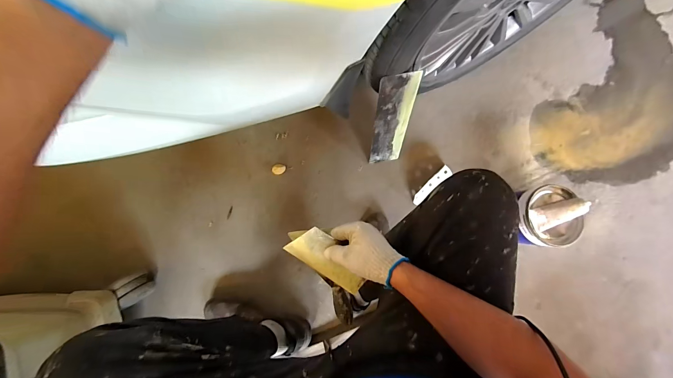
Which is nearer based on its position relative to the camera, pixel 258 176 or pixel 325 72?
pixel 325 72

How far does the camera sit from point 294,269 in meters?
0.81

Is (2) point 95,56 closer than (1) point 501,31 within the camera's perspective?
Yes

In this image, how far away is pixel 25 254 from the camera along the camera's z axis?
631mm

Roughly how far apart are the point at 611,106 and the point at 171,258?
1345mm

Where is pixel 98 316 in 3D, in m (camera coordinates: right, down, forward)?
(-0.491, 0.263, 0.613)

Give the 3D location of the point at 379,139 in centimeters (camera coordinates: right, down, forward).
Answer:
(11.2, -12.7, 75.9)

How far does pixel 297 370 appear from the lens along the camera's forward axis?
1.419ft

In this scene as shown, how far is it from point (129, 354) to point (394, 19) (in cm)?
59.1

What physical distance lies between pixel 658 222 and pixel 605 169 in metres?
0.21

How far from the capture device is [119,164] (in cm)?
71.5

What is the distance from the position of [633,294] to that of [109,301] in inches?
53.15

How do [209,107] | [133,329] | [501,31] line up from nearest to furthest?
[133,329] → [209,107] → [501,31]

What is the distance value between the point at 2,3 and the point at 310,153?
2.294 ft

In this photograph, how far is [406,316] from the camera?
440 millimetres

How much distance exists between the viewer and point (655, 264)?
0.84 metres

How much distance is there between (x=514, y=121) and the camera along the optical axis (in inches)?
34.53

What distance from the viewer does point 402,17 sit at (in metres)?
0.44

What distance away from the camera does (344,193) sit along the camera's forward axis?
837mm

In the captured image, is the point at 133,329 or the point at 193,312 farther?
the point at 193,312

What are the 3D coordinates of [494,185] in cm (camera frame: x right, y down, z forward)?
(22.3, -0.5, 41.3)

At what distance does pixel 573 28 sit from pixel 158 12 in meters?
1.17

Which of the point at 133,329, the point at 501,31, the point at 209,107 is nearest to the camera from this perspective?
the point at 133,329
